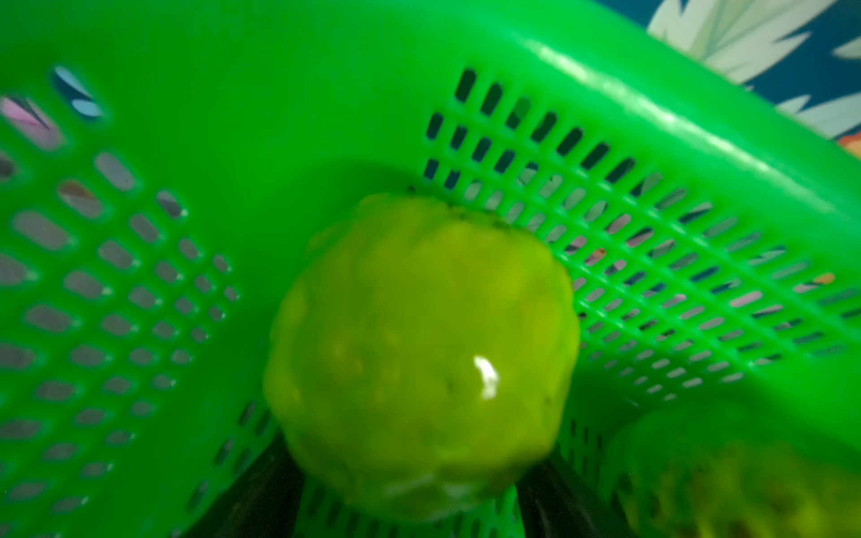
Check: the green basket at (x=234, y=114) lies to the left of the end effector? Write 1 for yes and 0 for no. 1
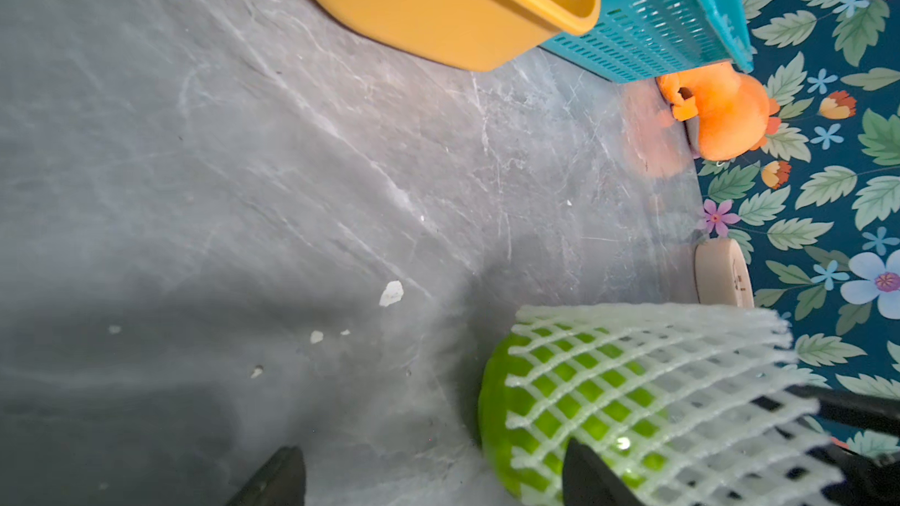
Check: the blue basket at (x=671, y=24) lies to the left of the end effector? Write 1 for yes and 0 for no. 0
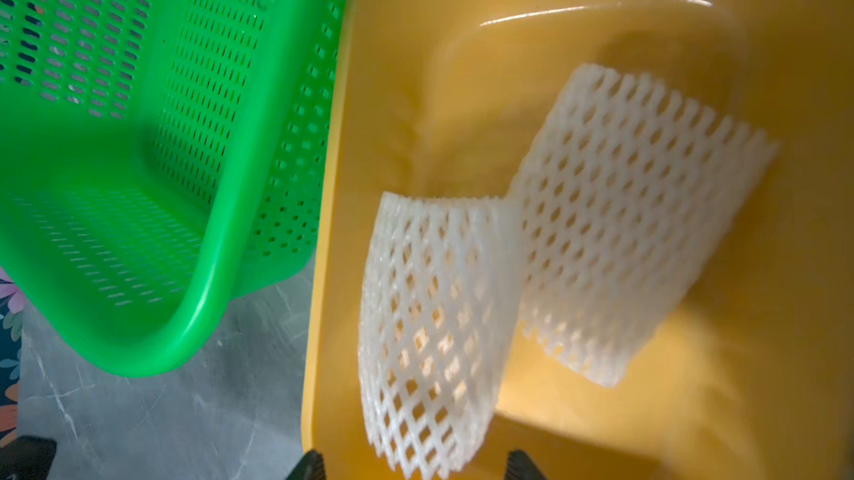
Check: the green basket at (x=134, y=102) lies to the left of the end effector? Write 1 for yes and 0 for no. 1
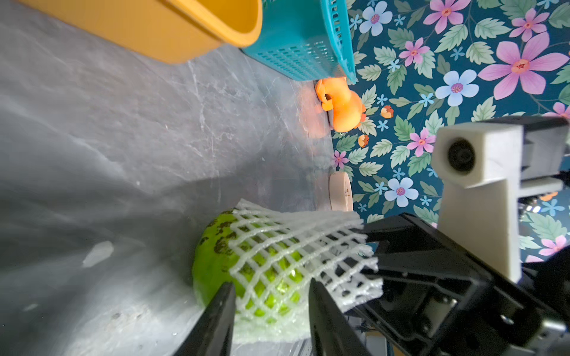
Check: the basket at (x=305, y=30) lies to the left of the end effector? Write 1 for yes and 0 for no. 0
